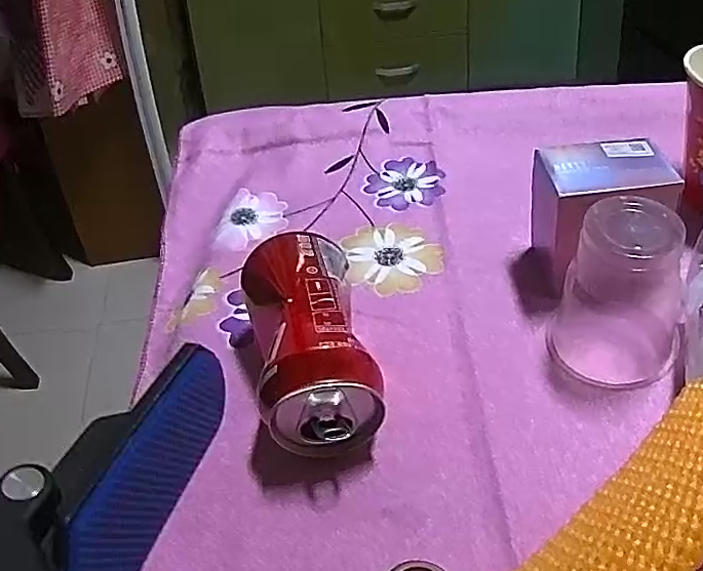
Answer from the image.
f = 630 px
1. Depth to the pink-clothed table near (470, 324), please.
That's 361 mm.
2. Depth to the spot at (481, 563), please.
That's 252 mm.
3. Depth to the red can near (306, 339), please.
That's 299 mm.
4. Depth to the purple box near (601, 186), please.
That's 320 mm.
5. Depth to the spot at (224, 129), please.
That's 537 mm.
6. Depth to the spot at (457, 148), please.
That's 494 mm.
